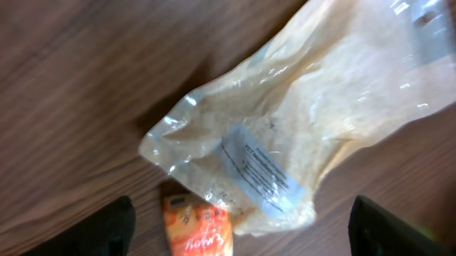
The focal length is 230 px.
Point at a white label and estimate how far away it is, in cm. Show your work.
Pixel: (274, 192)
Endpoints: (222, 138), (291, 208)
Apparent span = √((291 - 222)² + (208 - 138)²) = 98 px
Actual span ≈ 7.0 cm
Distance from the camera = focal length × actual span / apparent span = 230 × 7.0 / 98 = 16.4 cm
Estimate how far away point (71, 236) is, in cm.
6.5
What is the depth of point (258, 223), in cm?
17.5
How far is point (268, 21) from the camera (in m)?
0.160
